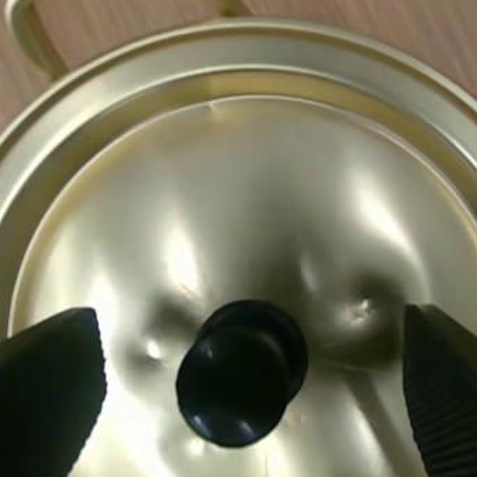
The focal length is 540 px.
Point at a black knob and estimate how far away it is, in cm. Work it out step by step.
Position in the image: (243, 369)
Opposite edges: (194, 343), (288, 402)
Span in pixels = sqrt((288 - 194)**2 + (402 - 343)**2) = 111 px
Real span ~ 2.3 cm
Depth = focal length * real span / span in pixels = 540 * 2.3 / 111 = 11.2 cm
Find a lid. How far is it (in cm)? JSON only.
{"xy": [290, 165], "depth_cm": 14.7}
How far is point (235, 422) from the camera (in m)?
0.108
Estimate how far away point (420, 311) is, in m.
0.112
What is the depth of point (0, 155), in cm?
14.0
